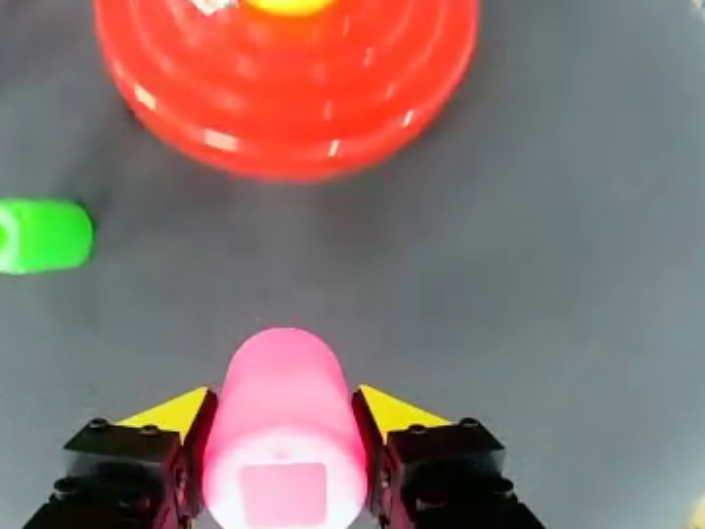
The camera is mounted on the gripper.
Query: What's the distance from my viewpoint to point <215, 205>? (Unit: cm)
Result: 16.4cm
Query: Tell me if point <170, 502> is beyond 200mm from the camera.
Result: nope
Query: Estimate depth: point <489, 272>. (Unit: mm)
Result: 189mm
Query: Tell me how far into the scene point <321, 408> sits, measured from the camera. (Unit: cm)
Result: 9.0cm
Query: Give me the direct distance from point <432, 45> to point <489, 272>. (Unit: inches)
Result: 4.1in
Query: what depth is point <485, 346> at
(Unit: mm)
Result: 192mm
